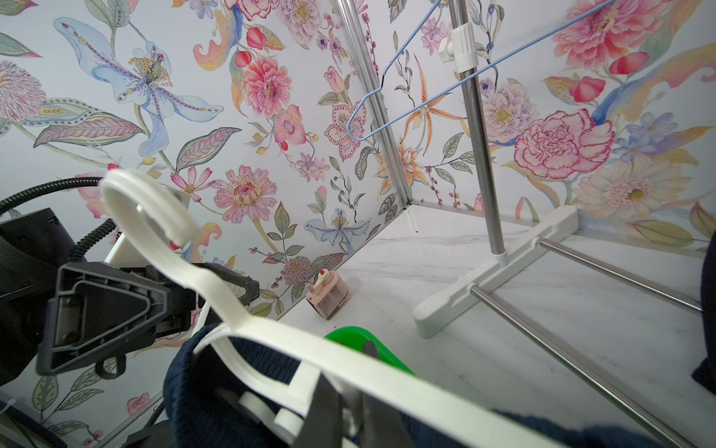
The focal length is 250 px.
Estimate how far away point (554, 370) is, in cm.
33.4
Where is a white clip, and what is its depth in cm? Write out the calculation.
Pixel: (458, 49)
Endpoints: (438, 52), (475, 45)
Size in the image = sqrt((475 - 438)**2 + (52 - 45)**2) = 38 px
Actual size ~ 4.9 cm
Depth = focal length * actual size / size in the image = 250 * 4.9 / 38 = 32.2 cm
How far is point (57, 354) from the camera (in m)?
0.15
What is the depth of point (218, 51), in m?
0.55
